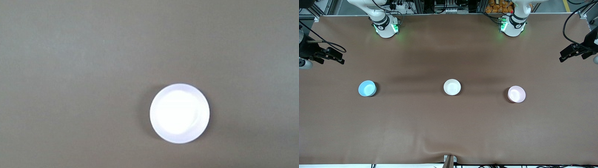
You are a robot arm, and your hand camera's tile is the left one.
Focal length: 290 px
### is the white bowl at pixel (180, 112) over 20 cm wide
No.

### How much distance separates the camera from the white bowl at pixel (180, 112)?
Looks like 621 mm.

